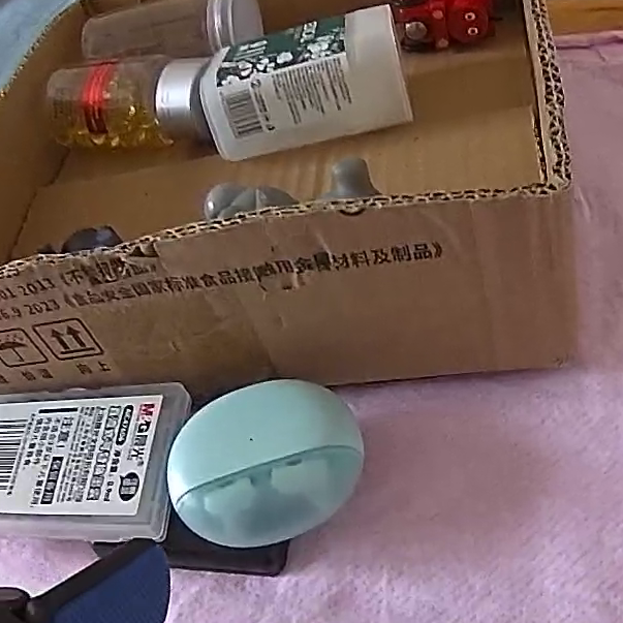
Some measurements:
Operator: What displacement of the red toy at <446, 6>, in camera-frame left/right, up/down and forward/back, would make it coincide with the mint-green oval case at <266, 461>?
Robot: 5.7 cm left, then 20.7 cm down, then 13.7 cm back
Operator: The direction from the cardboard box at <281, 316> to the white bottle at <307, 84> in the image: down or up?
Robot: up
Operator: Which way must the red toy at <446, 6> move to reach the white bottle at <307, 84>, left or right?
Robot: left
Operator: To get to the cardboard box at <281, 316>, must the red toy at <446, 6> move right or left in the picture?
Robot: left
Operator: to bring the red toy at <446, 6> to the cardboard box at <281, 316>, closer to camera or farther from camera?
Robot: closer
Operator: I'm curious, is the mint-green oval case at <266, 461> narrower than 3 cm? Answer yes or no.
Robot: no
